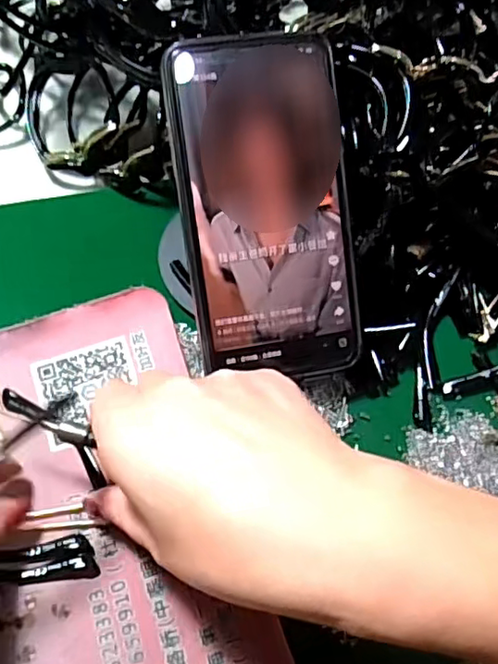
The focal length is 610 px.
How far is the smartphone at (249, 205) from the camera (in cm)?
28.3
